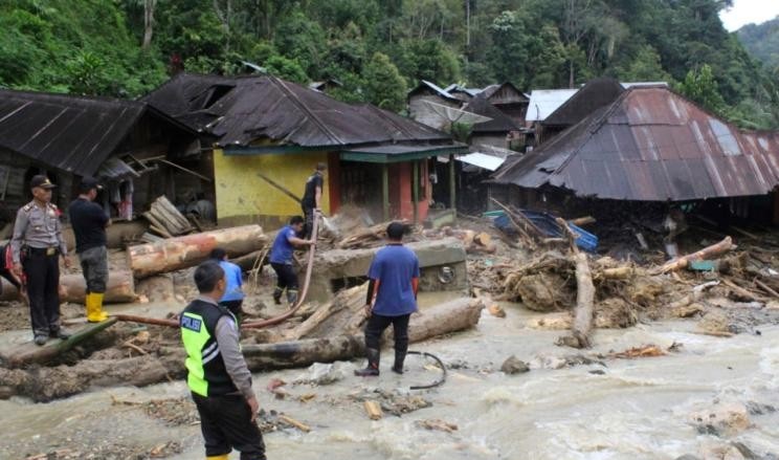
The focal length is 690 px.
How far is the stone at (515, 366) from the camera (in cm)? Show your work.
Opposite edges: (500, 369), (530, 369)
Physical span ~ 34.9 cm
Span in the image = 530 - 500 = 30 px
Distance = focal length * physical span / span in the image = 690 * 34.9 / 30 = 802.7 cm
